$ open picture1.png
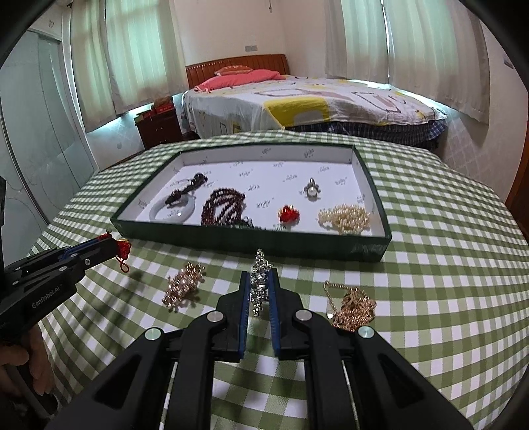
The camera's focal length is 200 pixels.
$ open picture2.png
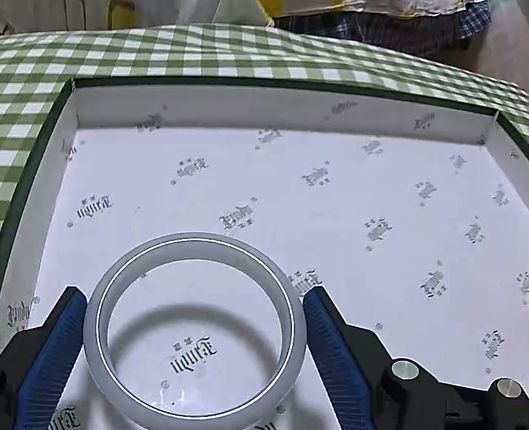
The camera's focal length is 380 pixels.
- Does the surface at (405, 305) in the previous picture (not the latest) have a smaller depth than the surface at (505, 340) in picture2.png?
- Yes.
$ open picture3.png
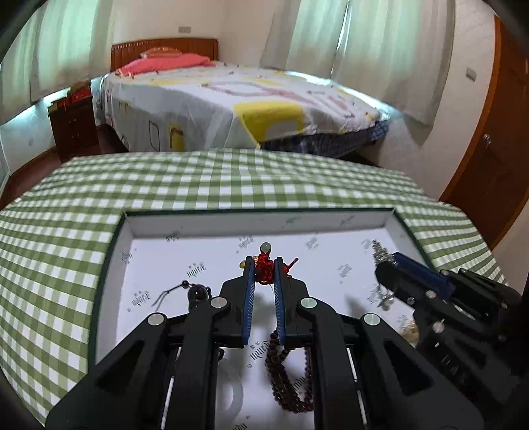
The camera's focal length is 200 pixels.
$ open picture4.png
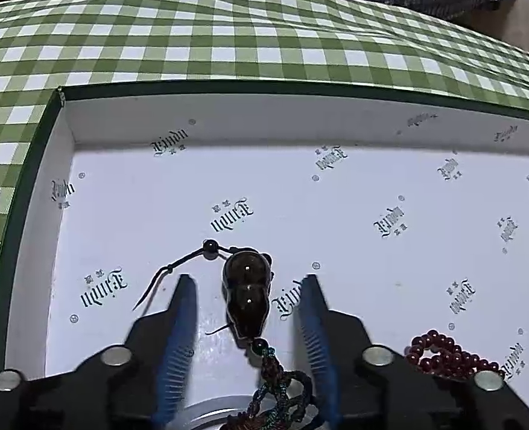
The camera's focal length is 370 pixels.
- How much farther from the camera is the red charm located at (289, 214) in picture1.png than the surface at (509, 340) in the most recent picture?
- 3.1 inches.
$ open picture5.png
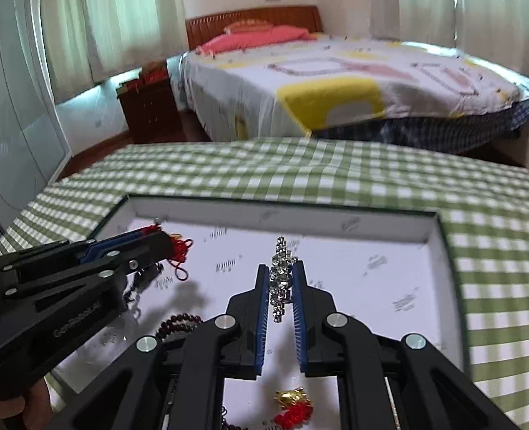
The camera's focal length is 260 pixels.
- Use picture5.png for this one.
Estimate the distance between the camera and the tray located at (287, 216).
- 8.9 inches.
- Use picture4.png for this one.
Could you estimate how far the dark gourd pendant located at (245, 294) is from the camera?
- 4.9 inches.
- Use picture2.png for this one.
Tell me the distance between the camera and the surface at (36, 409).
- 2.5 inches.
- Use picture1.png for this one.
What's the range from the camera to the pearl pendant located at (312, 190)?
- 9.6 inches.
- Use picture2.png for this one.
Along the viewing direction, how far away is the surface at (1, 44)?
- 13.3 inches.
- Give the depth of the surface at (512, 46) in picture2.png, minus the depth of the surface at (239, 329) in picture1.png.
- 47.5 inches.
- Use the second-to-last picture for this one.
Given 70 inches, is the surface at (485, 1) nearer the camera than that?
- Yes.
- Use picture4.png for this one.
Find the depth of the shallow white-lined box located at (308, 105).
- 6.4 inches.
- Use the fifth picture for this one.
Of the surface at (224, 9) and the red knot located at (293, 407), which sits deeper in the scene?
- The surface at (224, 9).
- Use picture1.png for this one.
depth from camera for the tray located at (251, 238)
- 7.1 inches.
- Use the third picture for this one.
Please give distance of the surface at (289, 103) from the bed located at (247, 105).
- 5.4 inches.
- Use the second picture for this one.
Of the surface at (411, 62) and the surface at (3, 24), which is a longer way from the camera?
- The surface at (3, 24).
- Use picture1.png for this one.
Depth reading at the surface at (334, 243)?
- 6.4 inches.
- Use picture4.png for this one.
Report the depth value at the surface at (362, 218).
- 6.4 inches.
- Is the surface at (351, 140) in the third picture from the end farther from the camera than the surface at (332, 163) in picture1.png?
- Yes.
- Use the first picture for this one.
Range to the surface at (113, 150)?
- 75.9 inches.
